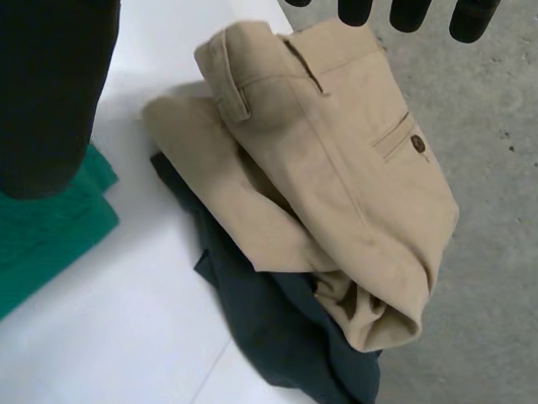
**Question:** For this image, determine the depth of the small brown button.
**Answer:** Close to 31.9 cm.

**Question:** Do you know how wide the tan cloth at (309, 99) is?
**Answer:** Roughly 21.3 cm.

**Question:** Give me the direct distance from the green towel at (19, 243) to the tan cloth at (309, 99).
**Answer:** Best guess: 17.3 cm.

